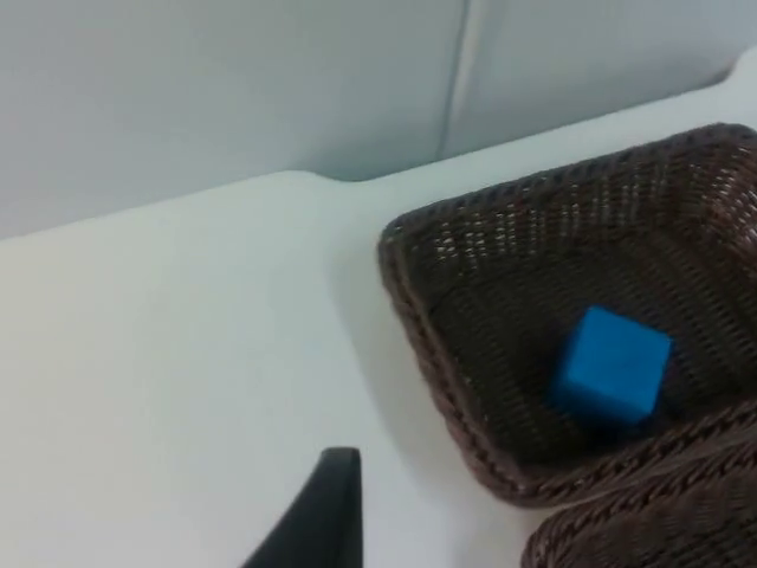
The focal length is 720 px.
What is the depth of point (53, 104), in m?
0.42
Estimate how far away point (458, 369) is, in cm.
44.9
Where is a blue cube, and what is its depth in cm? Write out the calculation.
Position in the image: (614, 366)
Endpoints: (596, 414), (631, 320)
Size in the image = √((631 − 596)² + (414 − 320)²) = 100 px
Real size ≈ 5.8 cm
Depth = focal length × real size ÷ size in the image = 720 × 5.8 ÷ 100 = 41.8 cm
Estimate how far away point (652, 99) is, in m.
0.66
